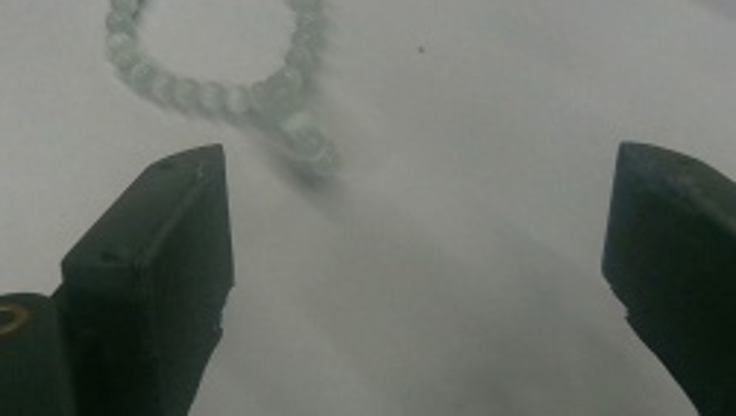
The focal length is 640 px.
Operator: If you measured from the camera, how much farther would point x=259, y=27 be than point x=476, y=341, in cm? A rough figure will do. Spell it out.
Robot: Three centimetres.
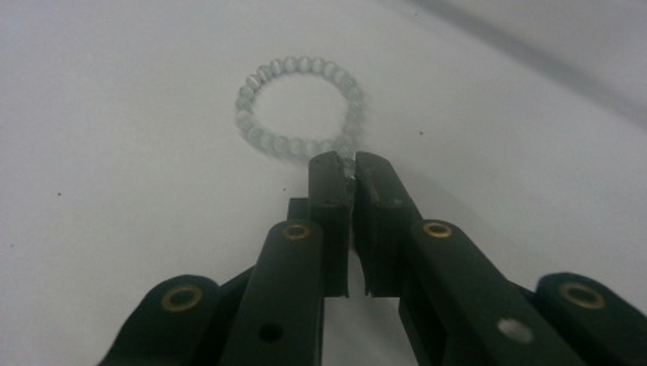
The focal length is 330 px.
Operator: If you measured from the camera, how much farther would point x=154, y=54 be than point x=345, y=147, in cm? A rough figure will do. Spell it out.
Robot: Three centimetres.
